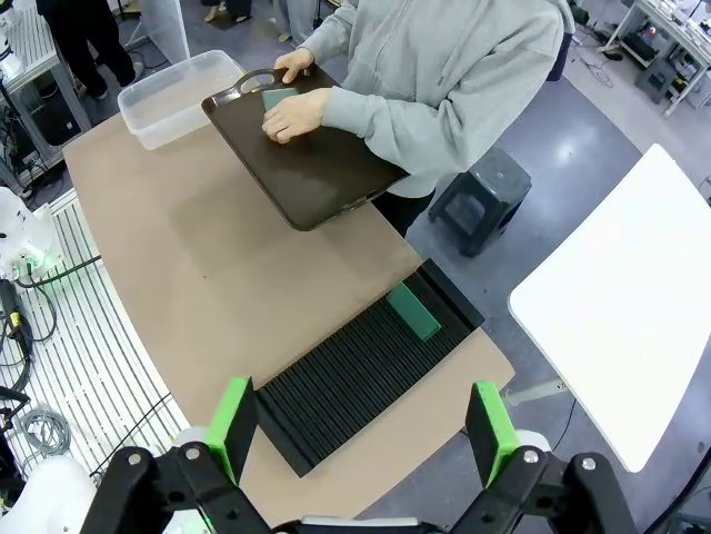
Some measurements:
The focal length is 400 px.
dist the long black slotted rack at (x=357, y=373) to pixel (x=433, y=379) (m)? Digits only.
0.157

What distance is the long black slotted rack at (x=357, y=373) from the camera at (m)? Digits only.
0.748

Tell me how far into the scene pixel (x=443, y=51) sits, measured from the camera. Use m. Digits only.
0.608

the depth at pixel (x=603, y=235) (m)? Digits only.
0.995

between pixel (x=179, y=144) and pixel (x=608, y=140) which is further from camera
pixel (x=608, y=140)

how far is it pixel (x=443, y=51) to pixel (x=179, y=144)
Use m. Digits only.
0.693

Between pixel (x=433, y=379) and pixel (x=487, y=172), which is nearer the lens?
pixel (x=433, y=379)

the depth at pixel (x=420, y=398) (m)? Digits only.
0.752

